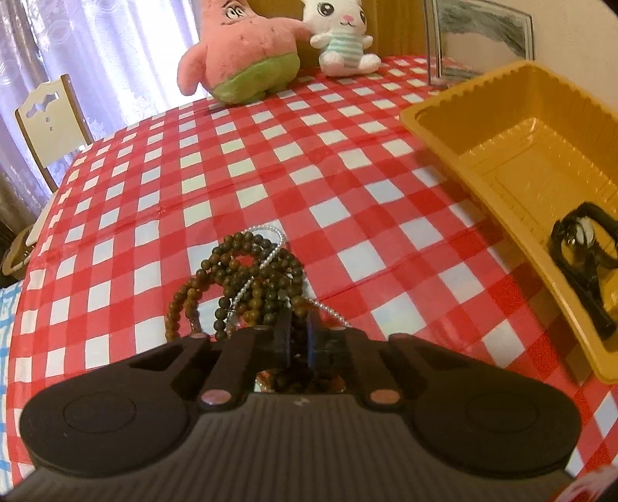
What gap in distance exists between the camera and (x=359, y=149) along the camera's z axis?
0.283 metres

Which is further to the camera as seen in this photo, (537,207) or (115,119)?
(115,119)

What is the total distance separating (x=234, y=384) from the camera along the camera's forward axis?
0.063m

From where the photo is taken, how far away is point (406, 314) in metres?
0.167

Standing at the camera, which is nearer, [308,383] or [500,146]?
[308,383]

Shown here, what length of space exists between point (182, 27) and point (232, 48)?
96.7 cm

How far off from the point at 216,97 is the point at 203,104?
0.211 ft

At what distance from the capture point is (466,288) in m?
0.170

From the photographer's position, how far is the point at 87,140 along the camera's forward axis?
0.977 meters

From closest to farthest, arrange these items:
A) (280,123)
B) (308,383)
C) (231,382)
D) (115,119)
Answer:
(231,382) < (308,383) < (280,123) < (115,119)

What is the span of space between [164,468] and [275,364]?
6.1cm

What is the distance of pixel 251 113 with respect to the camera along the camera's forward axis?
0.375m

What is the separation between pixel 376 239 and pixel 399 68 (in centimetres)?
42.8

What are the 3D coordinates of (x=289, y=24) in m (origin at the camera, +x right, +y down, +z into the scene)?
(-0.020, -0.350, 0.361)

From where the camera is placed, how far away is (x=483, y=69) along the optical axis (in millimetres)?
328

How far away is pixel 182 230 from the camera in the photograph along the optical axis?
238mm

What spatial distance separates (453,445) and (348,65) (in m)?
0.486

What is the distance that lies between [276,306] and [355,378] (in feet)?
0.342

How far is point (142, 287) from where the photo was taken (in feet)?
0.663

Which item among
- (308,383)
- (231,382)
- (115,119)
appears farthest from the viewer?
(115,119)

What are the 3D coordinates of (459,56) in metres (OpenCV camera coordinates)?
(0.244, -0.289, 0.324)

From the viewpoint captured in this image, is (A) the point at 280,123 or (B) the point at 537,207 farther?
(A) the point at 280,123

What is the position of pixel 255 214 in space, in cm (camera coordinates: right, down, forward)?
(-3.9, -2.5, 24.2)
